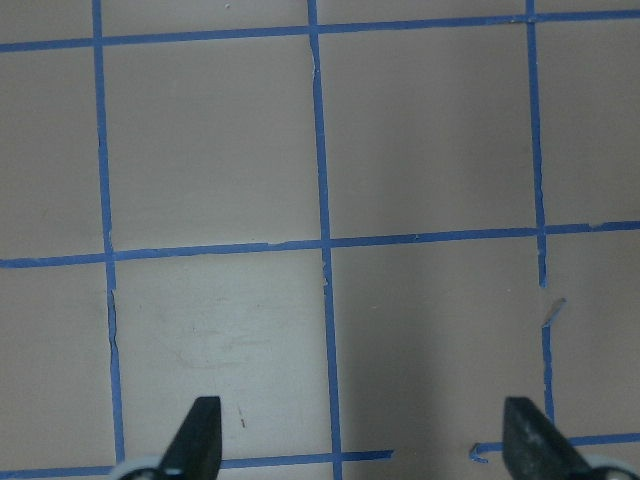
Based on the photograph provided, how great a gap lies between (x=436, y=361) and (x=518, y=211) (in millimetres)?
190

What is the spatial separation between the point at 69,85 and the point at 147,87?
86 mm

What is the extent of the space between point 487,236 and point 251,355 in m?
0.293

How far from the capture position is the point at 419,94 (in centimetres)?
51.3

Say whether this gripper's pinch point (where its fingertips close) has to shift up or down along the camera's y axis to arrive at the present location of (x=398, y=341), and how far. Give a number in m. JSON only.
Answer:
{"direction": "down", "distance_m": 0.053}

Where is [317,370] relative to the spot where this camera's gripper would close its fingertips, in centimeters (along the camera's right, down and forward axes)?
(-1.8, 8.5, 35.4)

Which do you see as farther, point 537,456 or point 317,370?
point 317,370

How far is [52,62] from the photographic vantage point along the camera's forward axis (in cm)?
50.8

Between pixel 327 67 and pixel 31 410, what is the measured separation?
500 mm

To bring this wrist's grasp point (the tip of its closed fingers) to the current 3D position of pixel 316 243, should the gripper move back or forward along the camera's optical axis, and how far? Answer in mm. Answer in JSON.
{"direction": "forward", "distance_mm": 352}

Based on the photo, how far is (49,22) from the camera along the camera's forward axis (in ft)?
1.665

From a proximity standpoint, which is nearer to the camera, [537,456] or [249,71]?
[537,456]

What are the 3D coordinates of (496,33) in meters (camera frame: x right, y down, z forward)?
(0.193, -0.231, 0.513)

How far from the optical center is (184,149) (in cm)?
51.0

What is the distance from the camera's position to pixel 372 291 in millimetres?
514

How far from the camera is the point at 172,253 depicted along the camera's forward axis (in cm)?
51.1

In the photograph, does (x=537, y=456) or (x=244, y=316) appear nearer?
(x=537, y=456)

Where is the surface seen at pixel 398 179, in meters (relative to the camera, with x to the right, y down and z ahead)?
(0.084, -0.069, 0.514)

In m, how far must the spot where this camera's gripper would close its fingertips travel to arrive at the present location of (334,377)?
0.366

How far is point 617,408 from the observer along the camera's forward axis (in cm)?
51.7

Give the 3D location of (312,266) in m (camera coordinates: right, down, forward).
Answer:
(-0.011, 0.027, 0.513)

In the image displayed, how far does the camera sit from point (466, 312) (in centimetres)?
51.5

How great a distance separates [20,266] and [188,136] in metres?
0.234

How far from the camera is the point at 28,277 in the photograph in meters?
0.509

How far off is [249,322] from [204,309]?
0.169ft
